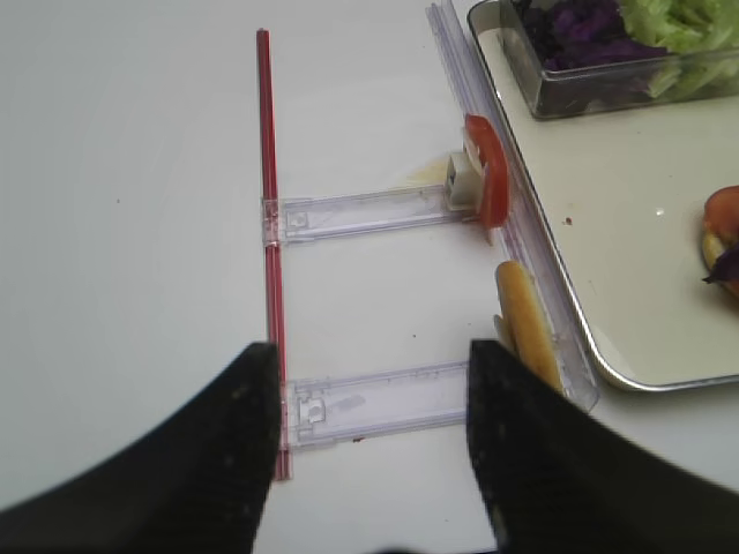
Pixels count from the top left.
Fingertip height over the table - 21.3 centimetres
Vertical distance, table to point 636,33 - 3.7 centimetres
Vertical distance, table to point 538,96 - 2.2 centimetres
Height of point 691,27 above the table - 3.5 centimetres
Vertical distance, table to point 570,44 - 3.5 centimetres
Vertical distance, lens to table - 33.0 centimetres
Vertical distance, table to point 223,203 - 0.0 centimetres
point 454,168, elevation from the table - 3.9 centimetres
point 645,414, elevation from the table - 0.0 centimetres
